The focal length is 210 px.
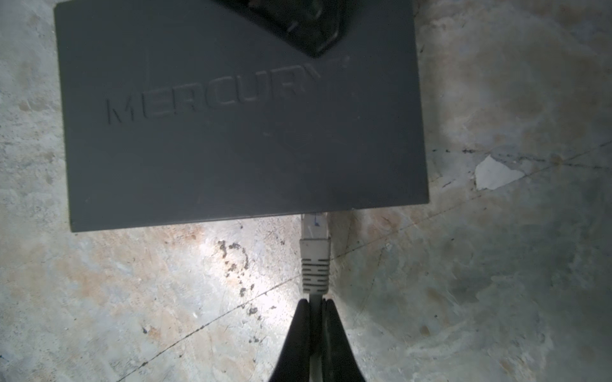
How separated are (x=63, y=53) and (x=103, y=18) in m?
0.027

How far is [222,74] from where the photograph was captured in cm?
9.2

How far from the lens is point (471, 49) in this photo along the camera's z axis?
0.335ft

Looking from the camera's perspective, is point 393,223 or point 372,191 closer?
point 372,191

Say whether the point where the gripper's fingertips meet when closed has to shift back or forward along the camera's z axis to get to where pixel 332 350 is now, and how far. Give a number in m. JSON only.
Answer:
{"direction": "back", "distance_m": 0.031}

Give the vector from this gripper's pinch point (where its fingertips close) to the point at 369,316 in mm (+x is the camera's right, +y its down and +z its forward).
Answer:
(30, 12, 18)

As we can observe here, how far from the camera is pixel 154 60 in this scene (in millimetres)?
95

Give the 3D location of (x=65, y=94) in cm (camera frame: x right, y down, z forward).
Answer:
(-12.0, -4.2, 10.3)

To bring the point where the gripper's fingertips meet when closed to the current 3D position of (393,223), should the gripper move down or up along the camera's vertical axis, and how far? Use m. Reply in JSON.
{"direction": "up", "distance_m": 0.034}

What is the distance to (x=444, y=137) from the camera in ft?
0.344

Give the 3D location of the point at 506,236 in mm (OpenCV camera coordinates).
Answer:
(91, 22, 103)

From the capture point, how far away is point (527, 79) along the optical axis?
100mm

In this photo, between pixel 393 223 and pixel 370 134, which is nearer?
pixel 370 134

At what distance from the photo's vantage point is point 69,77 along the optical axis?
0.337 feet

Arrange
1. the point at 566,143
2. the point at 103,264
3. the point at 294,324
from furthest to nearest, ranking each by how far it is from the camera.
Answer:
the point at 103,264 > the point at 566,143 > the point at 294,324

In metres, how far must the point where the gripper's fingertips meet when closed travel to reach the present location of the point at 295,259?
0.027

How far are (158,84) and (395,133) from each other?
0.341 ft

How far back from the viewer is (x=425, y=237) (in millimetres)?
107

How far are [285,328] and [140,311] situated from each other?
0.090 metres

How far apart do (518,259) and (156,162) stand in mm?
173

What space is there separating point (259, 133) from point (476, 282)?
0.398 ft

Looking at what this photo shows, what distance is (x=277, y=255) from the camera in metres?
0.117

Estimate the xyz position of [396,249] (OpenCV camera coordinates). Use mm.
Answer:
(41, 29, 109)

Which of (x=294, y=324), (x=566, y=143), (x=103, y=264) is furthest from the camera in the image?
(x=103, y=264)

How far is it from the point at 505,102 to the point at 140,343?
9.19 inches

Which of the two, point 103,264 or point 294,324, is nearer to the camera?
point 294,324

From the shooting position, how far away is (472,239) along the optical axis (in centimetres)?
10.5
